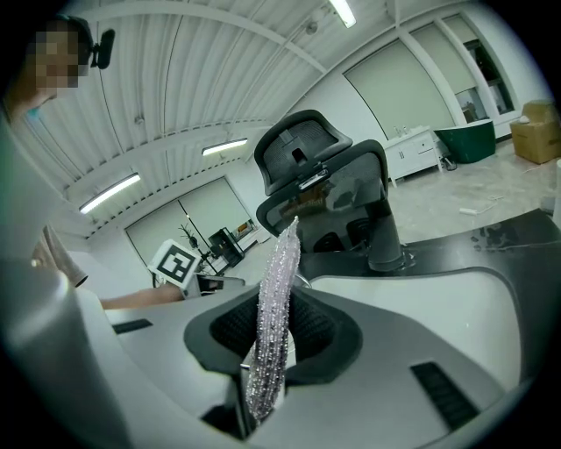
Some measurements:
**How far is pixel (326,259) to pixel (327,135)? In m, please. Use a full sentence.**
The distance of pixel (326,259) from pixel (327,135) is about 0.40 meters.

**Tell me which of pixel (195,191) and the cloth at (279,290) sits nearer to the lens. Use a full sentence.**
Checking pixel (195,191) against the cloth at (279,290), the one with less depth is the cloth at (279,290).

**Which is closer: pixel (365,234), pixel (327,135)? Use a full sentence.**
Looking at pixel (365,234) and pixel (327,135), the camera sits closer to pixel (327,135).

